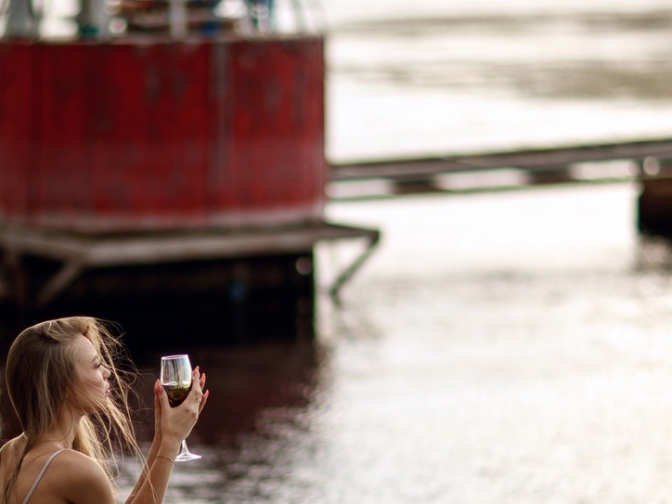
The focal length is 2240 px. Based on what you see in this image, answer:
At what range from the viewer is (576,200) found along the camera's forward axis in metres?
23.9

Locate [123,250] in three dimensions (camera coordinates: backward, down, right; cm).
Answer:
(-1480, -1, -140)

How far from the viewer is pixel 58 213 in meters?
15.5

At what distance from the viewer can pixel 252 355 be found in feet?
48.4

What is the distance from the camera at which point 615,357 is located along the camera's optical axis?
14534mm

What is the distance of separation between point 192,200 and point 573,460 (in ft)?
15.0

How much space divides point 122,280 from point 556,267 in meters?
4.39

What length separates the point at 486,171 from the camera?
17.7 metres

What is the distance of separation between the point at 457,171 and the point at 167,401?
472 inches

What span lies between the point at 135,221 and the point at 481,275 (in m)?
4.01

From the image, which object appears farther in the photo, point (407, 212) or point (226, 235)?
point (407, 212)

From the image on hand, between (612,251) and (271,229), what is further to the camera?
(612,251)

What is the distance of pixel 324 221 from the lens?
16031 mm

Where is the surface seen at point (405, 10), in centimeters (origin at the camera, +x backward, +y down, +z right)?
(-6875, -733, 209)

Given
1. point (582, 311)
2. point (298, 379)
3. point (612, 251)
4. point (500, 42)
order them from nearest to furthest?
point (298, 379), point (582, 311), point (612, 251), point (500, 42)

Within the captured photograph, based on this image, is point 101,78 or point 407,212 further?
point 407,212

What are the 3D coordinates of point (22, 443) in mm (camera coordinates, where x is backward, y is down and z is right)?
(-5861, 503, -825)

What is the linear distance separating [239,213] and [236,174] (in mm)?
273

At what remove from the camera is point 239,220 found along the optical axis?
15517 mm

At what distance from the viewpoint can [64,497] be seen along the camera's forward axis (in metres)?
5.77

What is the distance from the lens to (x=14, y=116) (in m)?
15.6

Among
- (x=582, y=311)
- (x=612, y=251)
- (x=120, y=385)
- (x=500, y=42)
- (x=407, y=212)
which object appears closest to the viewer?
(x=120, y=385)

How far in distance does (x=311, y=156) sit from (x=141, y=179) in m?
1.25
